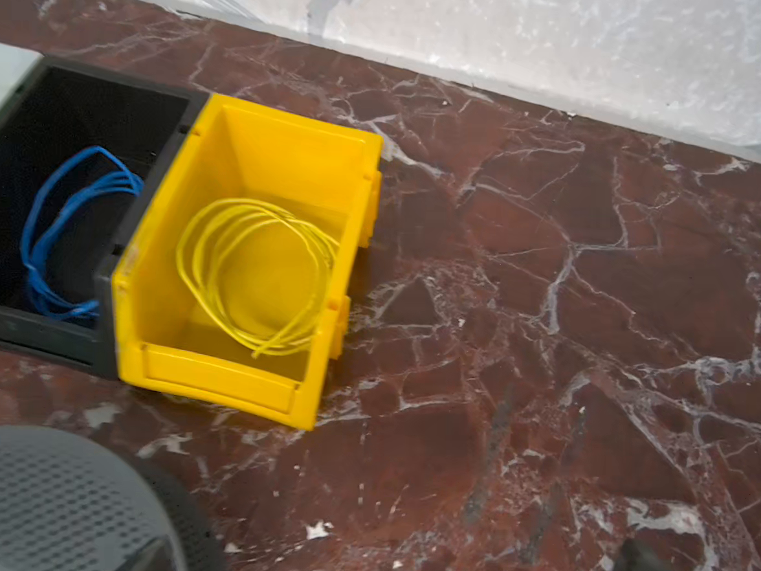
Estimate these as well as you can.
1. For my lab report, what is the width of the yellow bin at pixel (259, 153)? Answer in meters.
0.123 m
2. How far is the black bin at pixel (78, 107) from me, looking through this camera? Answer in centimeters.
31.5 cm
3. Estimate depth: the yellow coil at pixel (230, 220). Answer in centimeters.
30.6 cm
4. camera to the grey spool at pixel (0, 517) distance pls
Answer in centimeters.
19.9 cm
